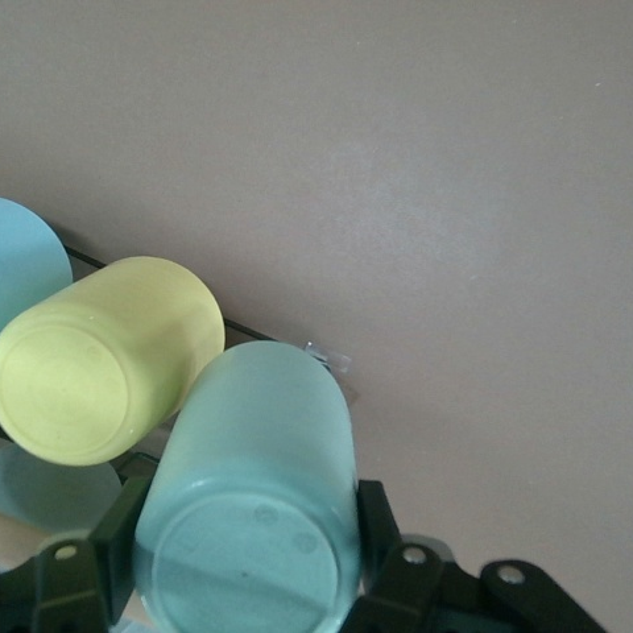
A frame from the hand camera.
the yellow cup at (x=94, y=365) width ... 0.057 meters.
